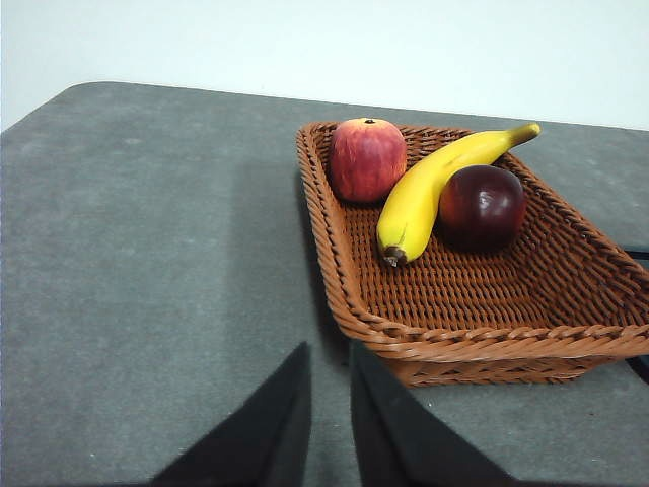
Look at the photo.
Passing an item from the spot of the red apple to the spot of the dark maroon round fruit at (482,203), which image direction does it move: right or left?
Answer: right
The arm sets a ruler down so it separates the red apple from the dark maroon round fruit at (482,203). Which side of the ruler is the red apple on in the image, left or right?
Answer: left
